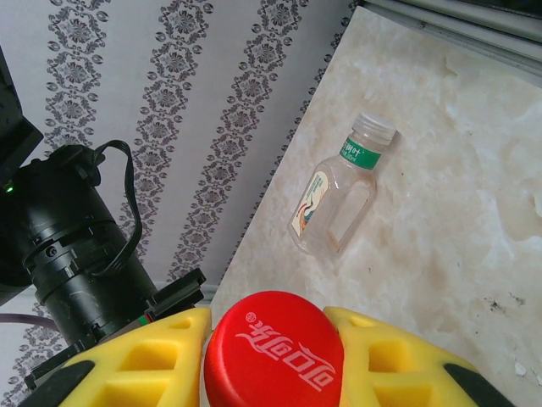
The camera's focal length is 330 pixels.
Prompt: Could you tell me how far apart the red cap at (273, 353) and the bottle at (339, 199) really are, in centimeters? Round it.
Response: That's roughly 30 cm.

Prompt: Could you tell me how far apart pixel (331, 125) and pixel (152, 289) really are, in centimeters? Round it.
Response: That's roughly 34 cm.

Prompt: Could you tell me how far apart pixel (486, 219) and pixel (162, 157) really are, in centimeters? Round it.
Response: That's roughly 51 cm.

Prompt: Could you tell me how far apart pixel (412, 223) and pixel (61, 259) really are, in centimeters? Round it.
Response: That's roughly 28 cm.

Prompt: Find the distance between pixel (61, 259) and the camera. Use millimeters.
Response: About 185 mm from the camera.

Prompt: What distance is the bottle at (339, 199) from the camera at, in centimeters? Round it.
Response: I'd say 36 cm.

